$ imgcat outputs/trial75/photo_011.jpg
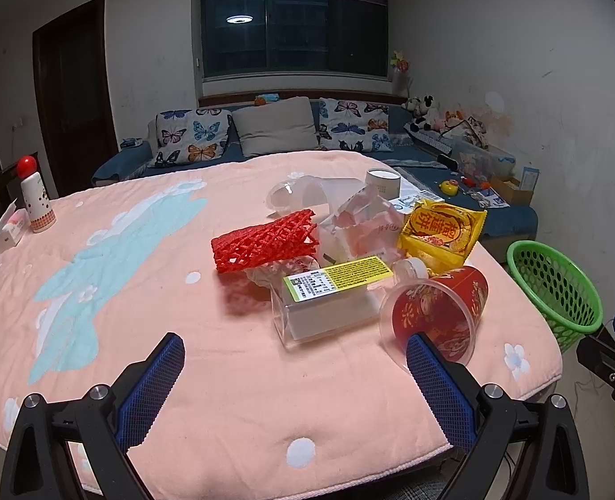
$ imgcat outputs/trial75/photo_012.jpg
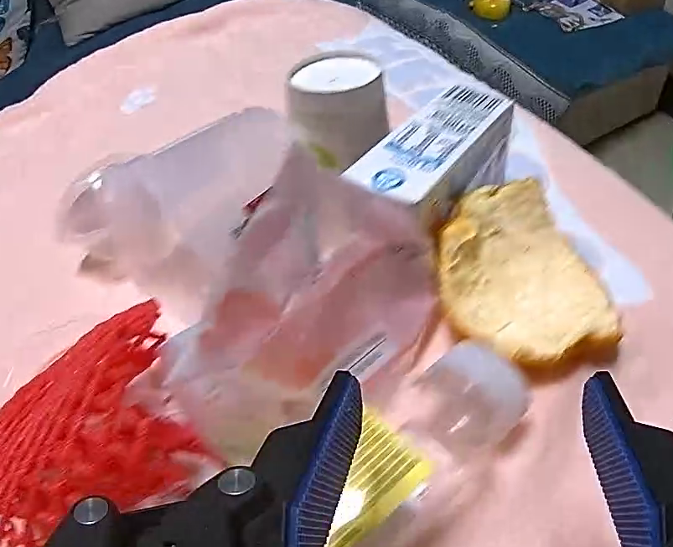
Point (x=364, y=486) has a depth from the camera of 0.152m.
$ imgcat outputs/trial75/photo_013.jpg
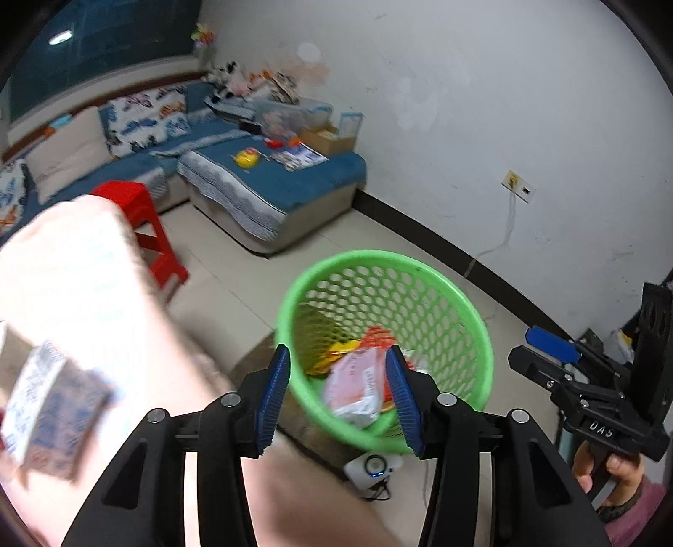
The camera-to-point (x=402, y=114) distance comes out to 1.120m.
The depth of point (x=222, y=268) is 1.113m.
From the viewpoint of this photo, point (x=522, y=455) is 0.046m away.
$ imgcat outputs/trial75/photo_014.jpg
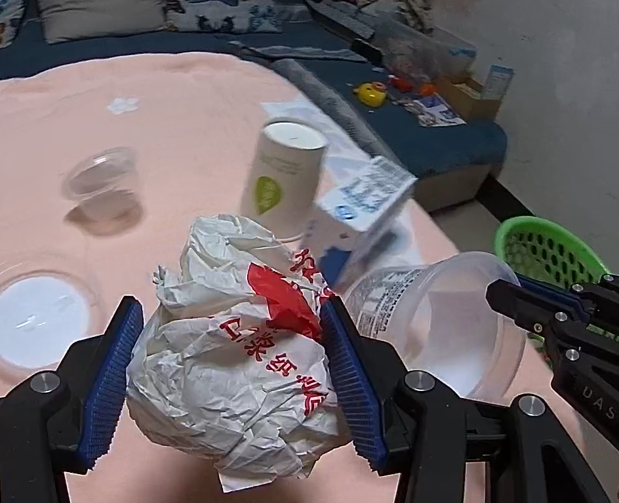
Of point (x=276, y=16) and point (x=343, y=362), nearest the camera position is point (x=343, y=362).
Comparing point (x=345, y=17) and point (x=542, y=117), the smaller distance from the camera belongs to point (x=542, y=117).
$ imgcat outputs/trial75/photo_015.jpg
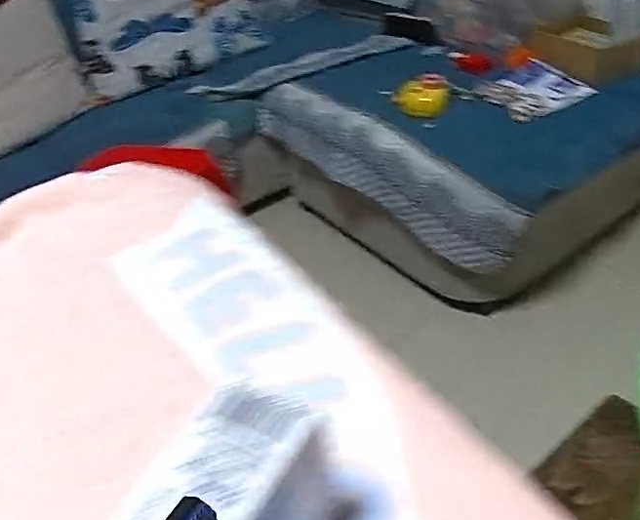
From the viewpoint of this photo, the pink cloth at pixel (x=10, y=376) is 0.334m away.
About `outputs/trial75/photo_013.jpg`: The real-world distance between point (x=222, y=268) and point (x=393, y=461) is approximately 1.046m.
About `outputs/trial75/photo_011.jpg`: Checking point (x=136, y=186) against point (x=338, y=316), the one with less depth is point (x=338, y=316).
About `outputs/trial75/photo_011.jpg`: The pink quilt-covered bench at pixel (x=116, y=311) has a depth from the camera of 0.267m.
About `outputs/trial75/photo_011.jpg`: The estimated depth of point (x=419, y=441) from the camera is 0.164m.
